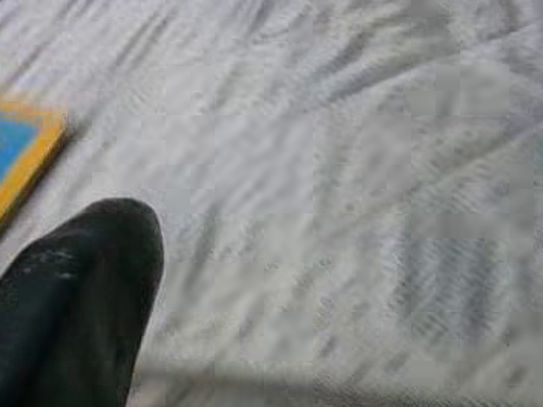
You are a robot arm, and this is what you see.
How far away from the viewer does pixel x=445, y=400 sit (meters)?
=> about 0.275 meters
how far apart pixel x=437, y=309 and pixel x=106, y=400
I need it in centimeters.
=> about 25.1 centimeters
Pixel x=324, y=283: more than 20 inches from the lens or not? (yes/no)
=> no
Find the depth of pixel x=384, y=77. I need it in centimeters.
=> about 45.6 centimeters
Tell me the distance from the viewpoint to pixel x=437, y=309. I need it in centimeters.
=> about 30.7 centimeters
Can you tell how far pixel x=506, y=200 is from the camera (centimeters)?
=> about 36.3 centimeters
